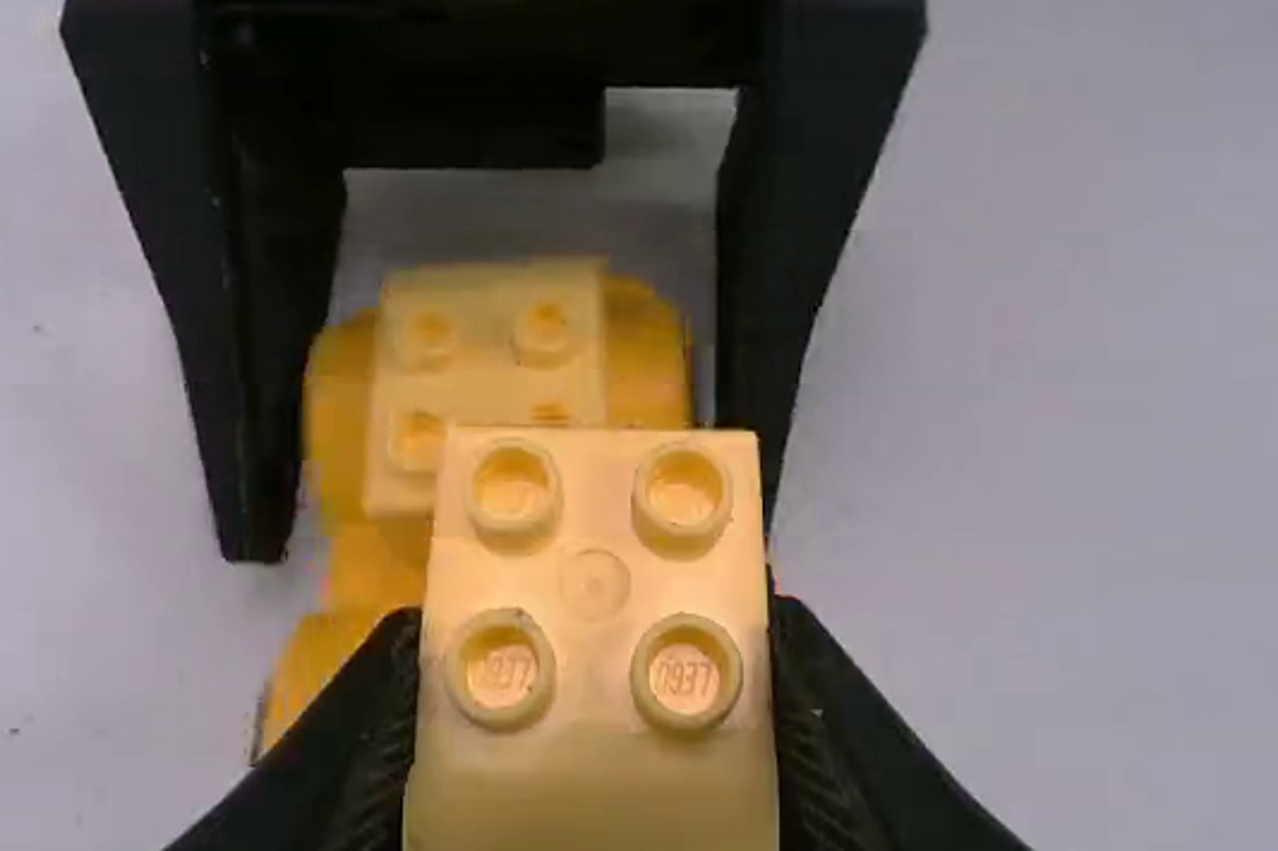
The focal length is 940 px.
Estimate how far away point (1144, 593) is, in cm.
14.6
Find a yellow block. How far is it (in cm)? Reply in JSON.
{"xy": [595, 797], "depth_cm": 7.7}
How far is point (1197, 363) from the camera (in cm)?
16.8
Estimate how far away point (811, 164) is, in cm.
11.9
